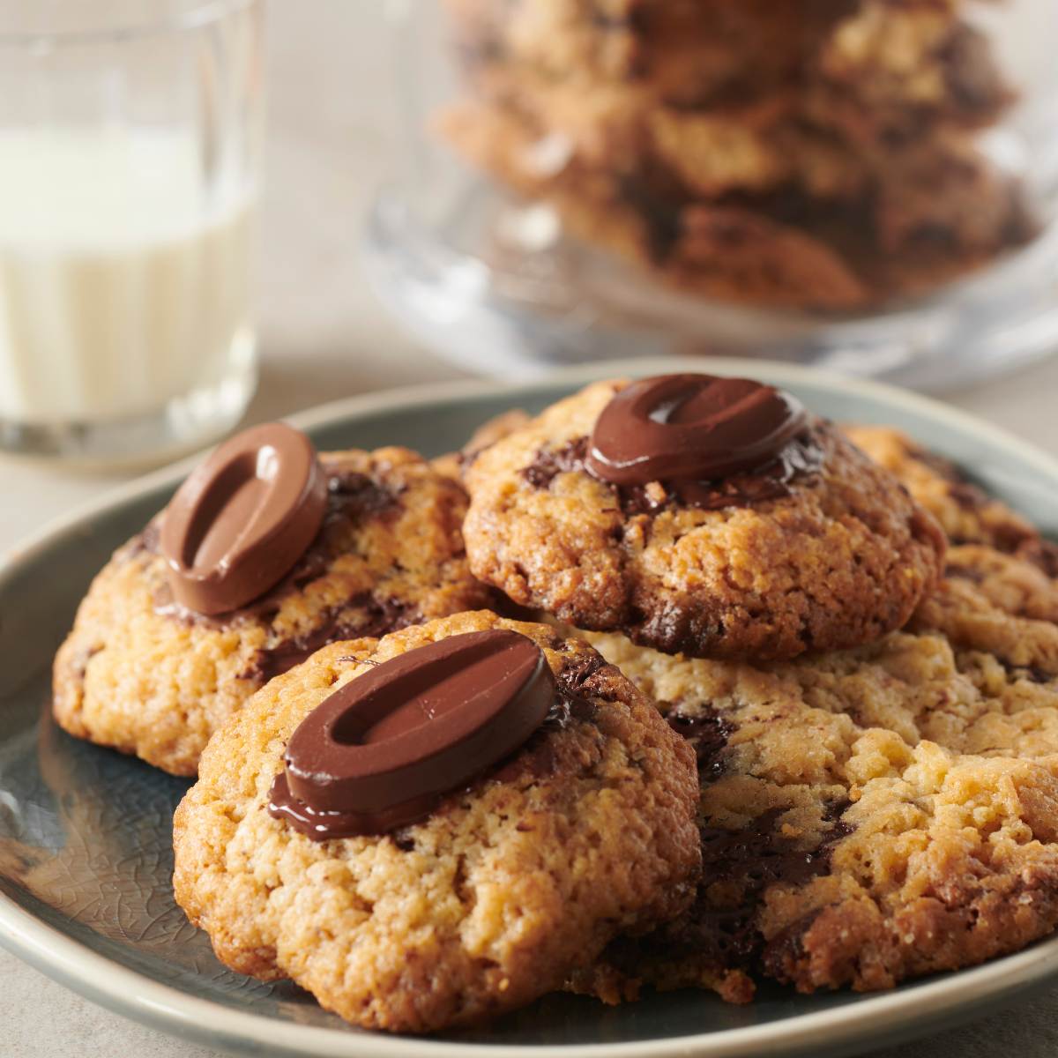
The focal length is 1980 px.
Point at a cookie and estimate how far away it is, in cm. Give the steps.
Position in the image: (449, 866)
Edges: (178, 895), (694, 806)
Apparent span = √((694 - 178)² + (895 - 806)²) = 524 px
Real span ≈ 6.4 cm
Depth = focal length · real span / apparent span = 1980 · 6.4 / 524 = 24.2 cm
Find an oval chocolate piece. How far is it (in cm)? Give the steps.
Position in the image: (413, 733)
Edges: (273, 814), (544, 657)
Apparent span = √((544 - 273)² + (814 - 657)²) = 313 px
Real span ≈ 3.8 cm
Depth = focal length · real span / apparent span = 1980 · 3.8 / 313 = 24.0 cm
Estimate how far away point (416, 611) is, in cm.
28.3
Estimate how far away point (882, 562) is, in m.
0.279
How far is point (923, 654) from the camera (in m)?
0.286
